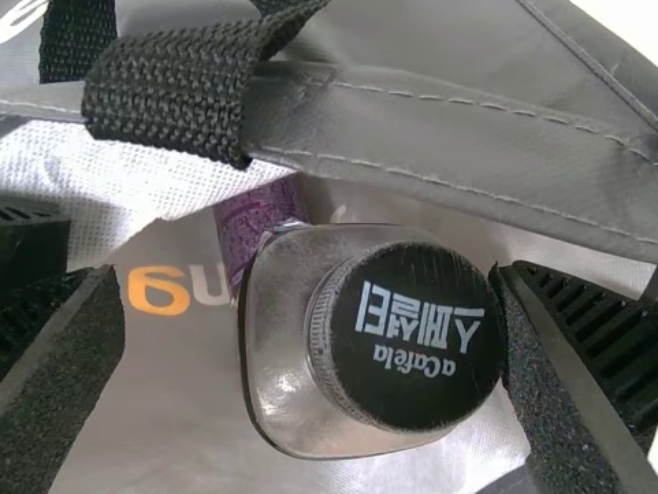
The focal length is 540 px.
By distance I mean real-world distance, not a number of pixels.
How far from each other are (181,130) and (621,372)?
8.1 cm

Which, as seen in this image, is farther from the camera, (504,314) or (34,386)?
(504,314)

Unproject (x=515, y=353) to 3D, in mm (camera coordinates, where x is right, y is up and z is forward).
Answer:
(35, -20, 99)

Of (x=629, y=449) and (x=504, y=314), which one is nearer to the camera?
(x=629, y=449)

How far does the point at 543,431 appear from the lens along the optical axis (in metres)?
0.084

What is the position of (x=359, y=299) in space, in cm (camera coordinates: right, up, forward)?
(0.5, -0.9, 9.5)

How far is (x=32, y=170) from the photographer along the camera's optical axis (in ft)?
0.411

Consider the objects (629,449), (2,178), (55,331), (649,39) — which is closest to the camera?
(629,449)

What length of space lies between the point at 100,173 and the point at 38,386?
61mm

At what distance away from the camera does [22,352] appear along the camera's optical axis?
8.4 cm

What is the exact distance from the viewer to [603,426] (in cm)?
6.7

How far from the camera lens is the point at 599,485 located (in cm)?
6.5

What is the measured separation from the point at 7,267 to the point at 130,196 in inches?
1.20

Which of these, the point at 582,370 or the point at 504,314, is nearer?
the point at 582,370

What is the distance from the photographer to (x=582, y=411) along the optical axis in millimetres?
70

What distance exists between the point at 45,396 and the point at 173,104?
0.052 meters

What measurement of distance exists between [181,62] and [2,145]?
0.056 metres

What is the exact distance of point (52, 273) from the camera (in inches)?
4.89

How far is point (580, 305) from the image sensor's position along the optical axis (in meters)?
0.092

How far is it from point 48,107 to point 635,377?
0.115 m

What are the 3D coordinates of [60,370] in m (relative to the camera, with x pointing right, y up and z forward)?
(-0.044, -0.020, 0.089)

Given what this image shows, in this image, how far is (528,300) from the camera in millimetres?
96

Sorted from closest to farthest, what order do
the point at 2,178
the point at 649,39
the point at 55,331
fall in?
the point at 55,331
the point at 2,178
the point at 649,39
